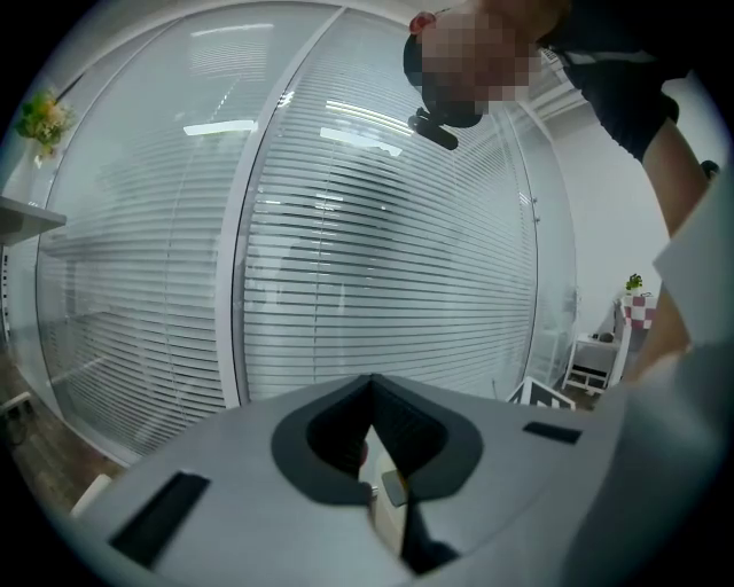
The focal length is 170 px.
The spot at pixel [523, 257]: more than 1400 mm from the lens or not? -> No
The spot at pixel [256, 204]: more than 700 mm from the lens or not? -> No
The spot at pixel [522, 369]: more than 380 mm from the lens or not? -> Yes
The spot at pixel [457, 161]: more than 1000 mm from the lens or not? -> No
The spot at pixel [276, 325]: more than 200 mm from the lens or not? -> Yes
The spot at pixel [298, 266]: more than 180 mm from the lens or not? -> Yes
